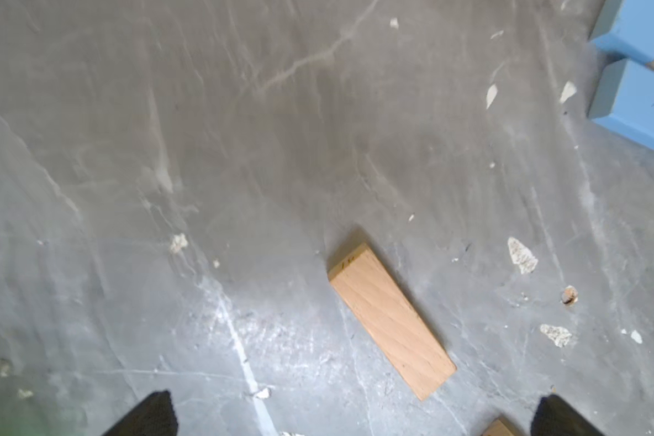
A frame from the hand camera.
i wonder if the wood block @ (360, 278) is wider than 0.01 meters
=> yes
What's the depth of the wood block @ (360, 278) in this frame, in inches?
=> 6.9
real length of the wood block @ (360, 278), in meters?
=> 0.078
